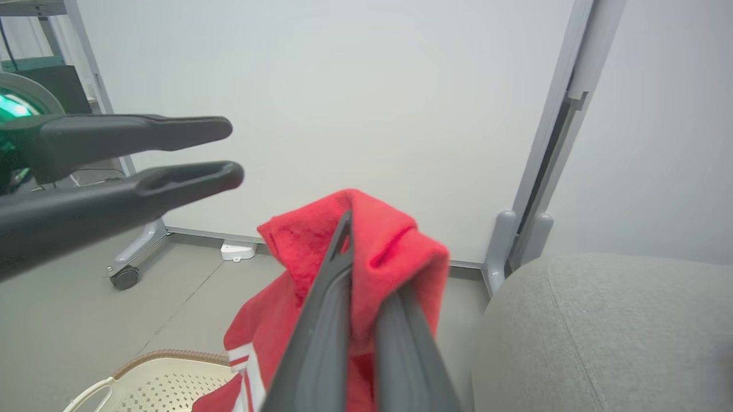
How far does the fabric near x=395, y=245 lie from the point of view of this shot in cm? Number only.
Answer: 7.8
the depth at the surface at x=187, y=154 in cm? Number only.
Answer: 69.5
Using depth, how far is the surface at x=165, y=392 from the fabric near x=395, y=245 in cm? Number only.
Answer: 59.3
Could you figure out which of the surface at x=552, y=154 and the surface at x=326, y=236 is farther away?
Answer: surface at x=552, y=154
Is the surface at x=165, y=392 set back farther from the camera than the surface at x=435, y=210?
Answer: No.
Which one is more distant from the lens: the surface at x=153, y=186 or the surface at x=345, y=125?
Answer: surface at x=345, y=125
